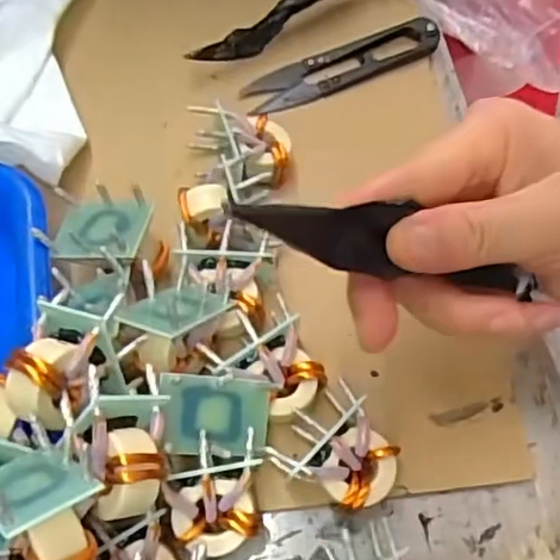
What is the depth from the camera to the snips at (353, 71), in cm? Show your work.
Edges: (245, 105), (440, 31)
Physical span parallel to the image plane ≈ 10.4 cm
Span in pixels = √((440 − 245)² + (105 − 31)²) = 209 px
Focal length ≈ 700 px
Distance = focal length × physical span ÷ span in pixels = 700 × 10.4 ÷ 209 = 34.8 cm
